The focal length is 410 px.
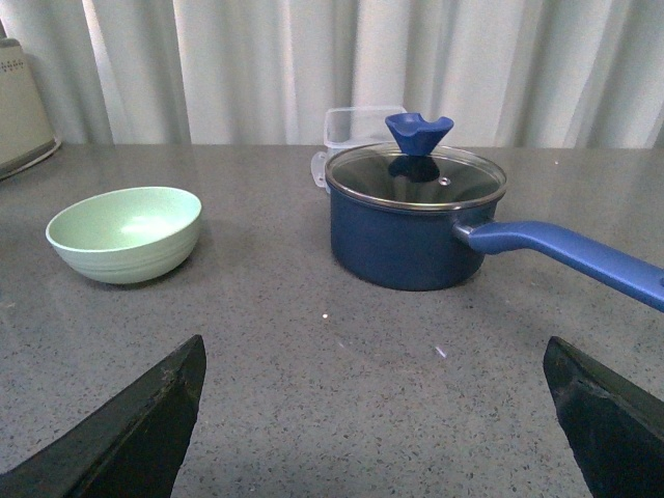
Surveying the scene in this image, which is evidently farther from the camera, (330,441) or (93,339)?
(93,339)

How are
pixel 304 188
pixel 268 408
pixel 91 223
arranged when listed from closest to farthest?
pixel 268 408 → pixel 91 223 → pixel 304 188

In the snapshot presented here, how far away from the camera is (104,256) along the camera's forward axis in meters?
0.339

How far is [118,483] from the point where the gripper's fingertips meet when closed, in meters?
0.056

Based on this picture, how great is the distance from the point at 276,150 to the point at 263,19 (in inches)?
8.59

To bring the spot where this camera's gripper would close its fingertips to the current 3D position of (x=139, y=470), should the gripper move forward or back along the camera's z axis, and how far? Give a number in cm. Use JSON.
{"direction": "back", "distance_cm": 2.8}

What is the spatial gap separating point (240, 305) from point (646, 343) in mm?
334

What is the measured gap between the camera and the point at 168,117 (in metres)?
0.792

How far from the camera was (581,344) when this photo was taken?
12.72 inches

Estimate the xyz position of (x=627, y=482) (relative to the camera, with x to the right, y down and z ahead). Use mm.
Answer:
(54, 42, 76)

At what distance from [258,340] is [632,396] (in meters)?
0.278

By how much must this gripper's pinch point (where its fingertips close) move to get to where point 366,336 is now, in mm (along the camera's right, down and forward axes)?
(19, 44, 231)

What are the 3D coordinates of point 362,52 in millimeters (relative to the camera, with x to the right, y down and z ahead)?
(50, -338, 689)

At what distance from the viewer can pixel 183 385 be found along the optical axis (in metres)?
0.086

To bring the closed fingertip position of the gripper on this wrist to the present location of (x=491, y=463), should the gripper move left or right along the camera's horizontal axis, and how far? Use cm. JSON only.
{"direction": "right", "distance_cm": 8.4}

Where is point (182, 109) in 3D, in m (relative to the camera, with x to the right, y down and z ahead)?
(-0.288, -0.276, 0.785)

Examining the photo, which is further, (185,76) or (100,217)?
(185,76)

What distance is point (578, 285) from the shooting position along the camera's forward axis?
0.391 meters

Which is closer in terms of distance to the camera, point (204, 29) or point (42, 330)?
point (42, 330)

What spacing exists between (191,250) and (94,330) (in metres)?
0.109

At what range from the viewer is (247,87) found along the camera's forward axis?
0.758 metres

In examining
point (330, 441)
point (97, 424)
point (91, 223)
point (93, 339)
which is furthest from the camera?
point (91, 223)

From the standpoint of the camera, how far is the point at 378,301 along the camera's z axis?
0.370 meters

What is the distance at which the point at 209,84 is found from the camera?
735 millimetres

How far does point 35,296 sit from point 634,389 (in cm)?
44.5

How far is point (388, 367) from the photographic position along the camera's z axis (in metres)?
0.302

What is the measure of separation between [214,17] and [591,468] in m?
0.780
